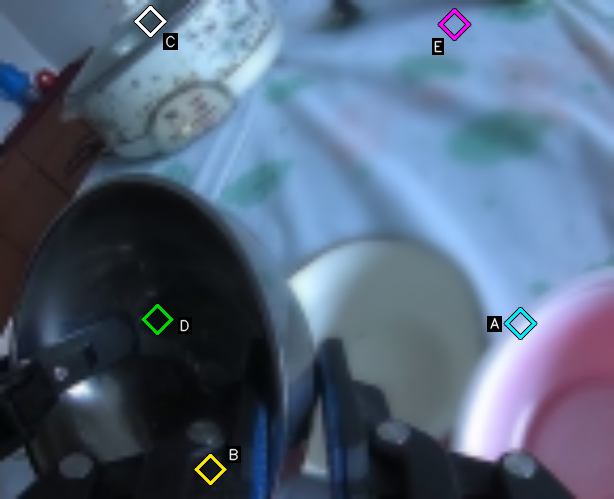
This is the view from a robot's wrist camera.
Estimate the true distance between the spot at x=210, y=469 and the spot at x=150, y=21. 437 mm
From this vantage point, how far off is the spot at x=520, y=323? 127 mm
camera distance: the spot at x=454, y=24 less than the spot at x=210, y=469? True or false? False
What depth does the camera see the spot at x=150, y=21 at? 371 mm
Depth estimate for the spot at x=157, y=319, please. 164 mm
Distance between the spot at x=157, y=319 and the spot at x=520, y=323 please 139 mm
